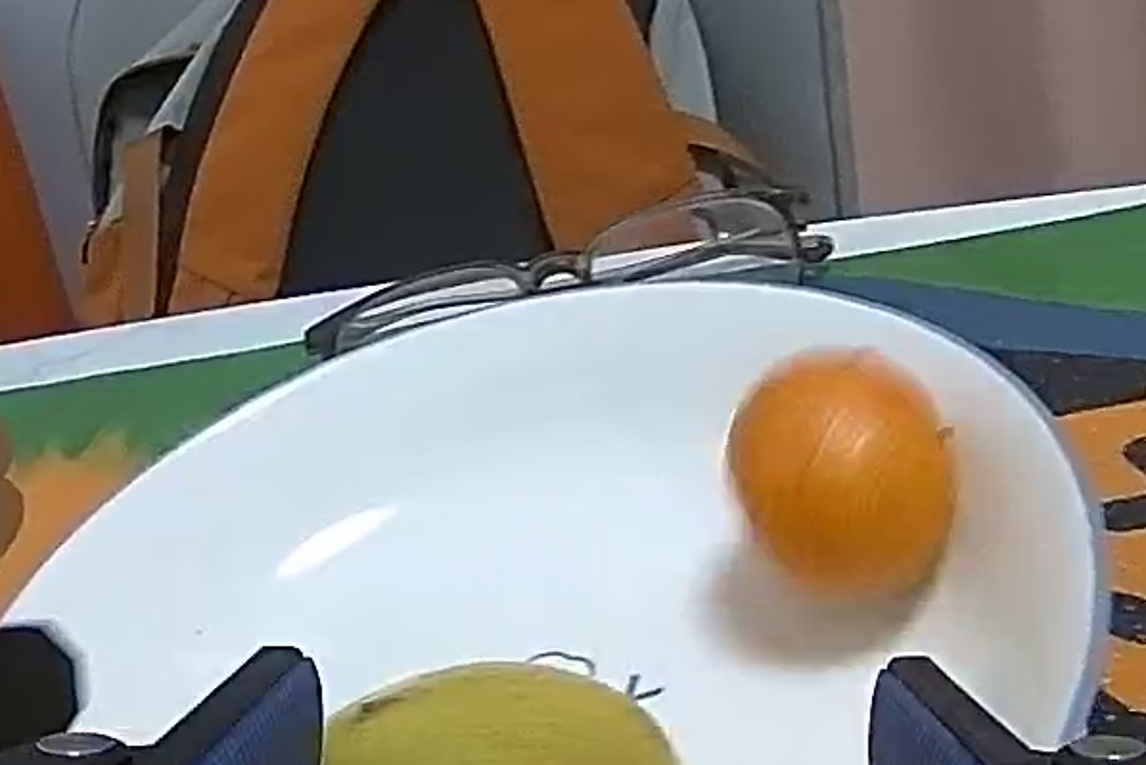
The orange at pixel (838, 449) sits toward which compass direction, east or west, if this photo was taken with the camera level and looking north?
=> east
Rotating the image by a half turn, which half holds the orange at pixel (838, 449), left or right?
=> left
